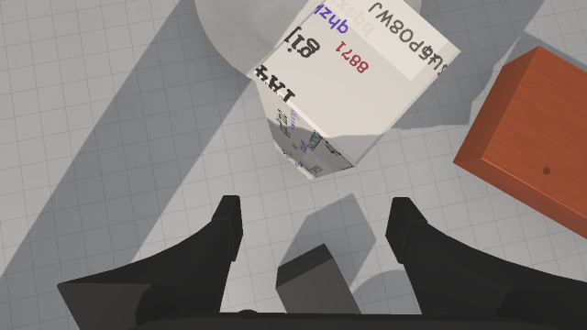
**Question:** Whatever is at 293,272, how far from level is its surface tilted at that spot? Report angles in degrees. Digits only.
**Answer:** 90

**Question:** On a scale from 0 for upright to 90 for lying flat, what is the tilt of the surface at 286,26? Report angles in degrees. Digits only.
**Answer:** 90

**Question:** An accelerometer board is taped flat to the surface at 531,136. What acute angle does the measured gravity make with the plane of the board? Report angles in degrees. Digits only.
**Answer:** 90

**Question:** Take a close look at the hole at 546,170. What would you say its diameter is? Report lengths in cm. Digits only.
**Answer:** 0.5

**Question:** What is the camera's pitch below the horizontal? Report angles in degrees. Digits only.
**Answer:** 85

